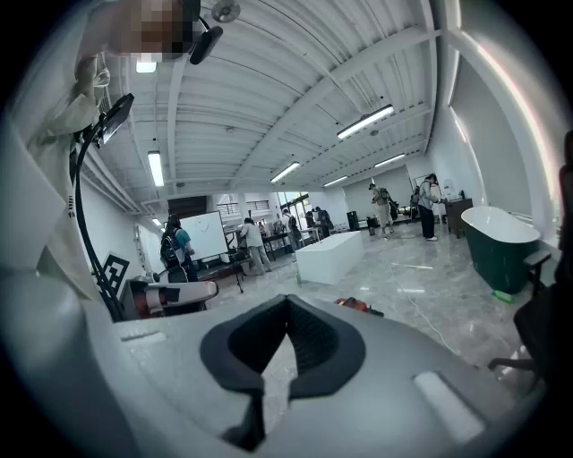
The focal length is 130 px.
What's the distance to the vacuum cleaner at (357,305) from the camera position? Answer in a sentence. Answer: The vacuum cleaner at (357,305) is at a depth of 73.6 centimeters.
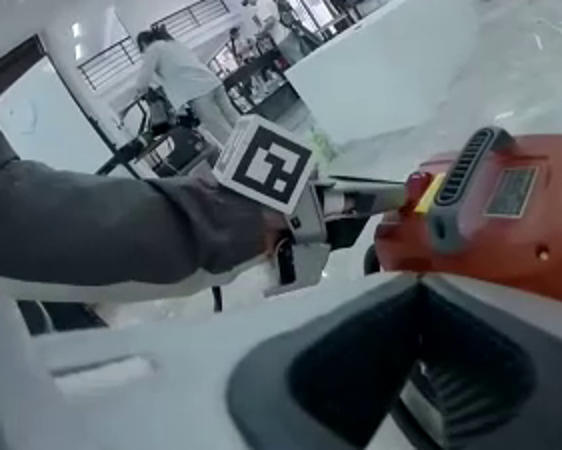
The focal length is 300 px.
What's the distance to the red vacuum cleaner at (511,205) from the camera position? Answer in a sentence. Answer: The red vacuum cleaner at (511,205) is at a depth of 20.6 centimeters.
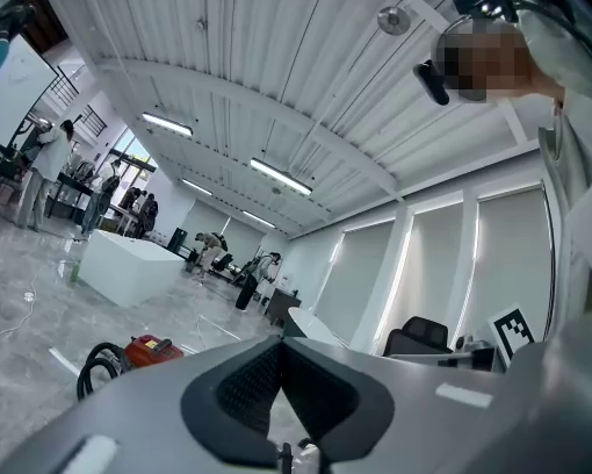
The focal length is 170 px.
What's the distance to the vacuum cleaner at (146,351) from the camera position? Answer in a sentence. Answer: The vacuum cleaner at (146,351) is at a depth of 51.0 centimeters.
